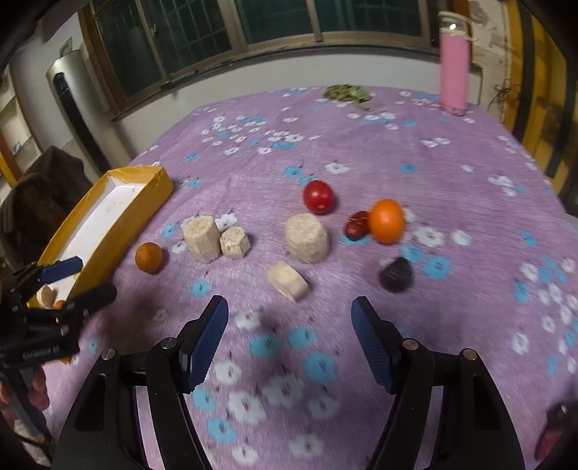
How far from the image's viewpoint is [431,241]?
0.162m

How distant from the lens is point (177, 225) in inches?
9.48

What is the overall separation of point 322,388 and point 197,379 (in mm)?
83

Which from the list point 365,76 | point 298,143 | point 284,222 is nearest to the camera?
point 284,222

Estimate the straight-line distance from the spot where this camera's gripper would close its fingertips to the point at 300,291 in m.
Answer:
0.019

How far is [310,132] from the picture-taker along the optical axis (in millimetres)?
315

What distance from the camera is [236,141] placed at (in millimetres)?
351

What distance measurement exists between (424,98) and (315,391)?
1.984 feet

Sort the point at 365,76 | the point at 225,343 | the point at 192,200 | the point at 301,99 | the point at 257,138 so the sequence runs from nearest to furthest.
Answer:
the point at 225,343, the point at 192,200, the point at 257,138, the point at 301,99, the point at 365,76

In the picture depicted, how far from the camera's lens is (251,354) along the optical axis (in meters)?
0.138

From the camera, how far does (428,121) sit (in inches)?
11.80

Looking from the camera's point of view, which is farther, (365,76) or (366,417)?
(365,76)

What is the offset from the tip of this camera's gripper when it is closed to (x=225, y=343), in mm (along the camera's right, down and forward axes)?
(-46, 38, 16)

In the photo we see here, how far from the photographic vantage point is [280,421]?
0.346ft

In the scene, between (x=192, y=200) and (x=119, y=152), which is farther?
(x=119, y=152)

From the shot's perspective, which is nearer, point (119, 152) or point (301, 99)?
point (301, 99)

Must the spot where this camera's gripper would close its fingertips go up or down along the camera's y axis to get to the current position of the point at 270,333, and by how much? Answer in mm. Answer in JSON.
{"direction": "down", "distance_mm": 28}

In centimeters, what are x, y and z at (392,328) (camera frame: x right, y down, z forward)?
(4.6, 3.8, 8.3)

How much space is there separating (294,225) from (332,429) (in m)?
0.145

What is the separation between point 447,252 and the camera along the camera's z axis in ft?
0.497

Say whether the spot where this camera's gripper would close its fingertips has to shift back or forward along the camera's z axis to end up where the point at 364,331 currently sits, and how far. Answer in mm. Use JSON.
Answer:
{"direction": "back", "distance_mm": 36}

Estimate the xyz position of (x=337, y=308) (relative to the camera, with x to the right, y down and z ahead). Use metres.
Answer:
(0.035, 0.047, 0.147)

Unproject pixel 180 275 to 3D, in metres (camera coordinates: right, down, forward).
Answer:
(-0.102, 0.033, 0.193)

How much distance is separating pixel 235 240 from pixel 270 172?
11.6 centimetres

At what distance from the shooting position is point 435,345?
113mm

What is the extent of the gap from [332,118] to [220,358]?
0.382 m

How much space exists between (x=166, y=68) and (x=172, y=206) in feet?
5.365
